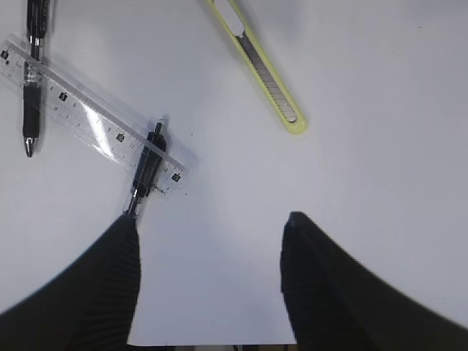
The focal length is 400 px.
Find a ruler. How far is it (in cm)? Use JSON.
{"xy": [68, 102], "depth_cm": 28.6}
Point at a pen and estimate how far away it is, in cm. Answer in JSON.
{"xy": [33, 98], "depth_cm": 28.8}
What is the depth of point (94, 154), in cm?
30.4
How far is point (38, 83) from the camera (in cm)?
28.5
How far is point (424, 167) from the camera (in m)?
0.283
